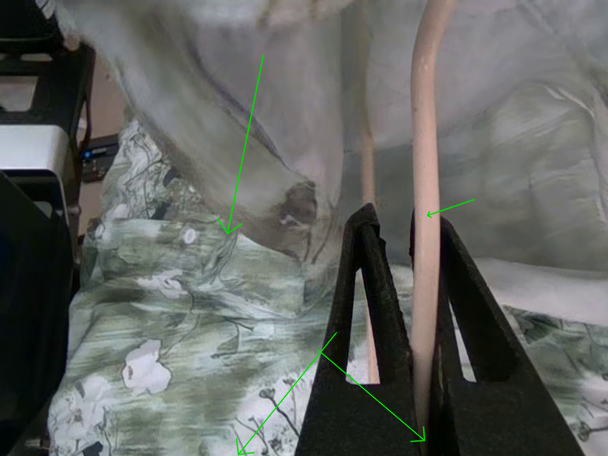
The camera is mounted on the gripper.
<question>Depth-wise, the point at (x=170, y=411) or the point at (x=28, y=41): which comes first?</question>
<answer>point at (x=170, y=411)</answer>
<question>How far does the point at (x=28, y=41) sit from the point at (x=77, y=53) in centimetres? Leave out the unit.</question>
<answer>5.1</answer>
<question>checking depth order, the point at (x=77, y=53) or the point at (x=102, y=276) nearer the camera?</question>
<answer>point at (x=102, y=276)</answer>
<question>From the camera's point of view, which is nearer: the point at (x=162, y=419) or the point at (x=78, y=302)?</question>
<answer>point at (x=162, y=419)</answer>
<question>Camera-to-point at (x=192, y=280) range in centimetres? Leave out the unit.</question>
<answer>40.0</answer>
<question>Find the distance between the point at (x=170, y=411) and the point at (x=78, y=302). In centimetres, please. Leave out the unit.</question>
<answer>13.9</answer>
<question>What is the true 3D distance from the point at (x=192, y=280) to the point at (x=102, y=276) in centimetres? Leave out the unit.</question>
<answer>9.2</answer>
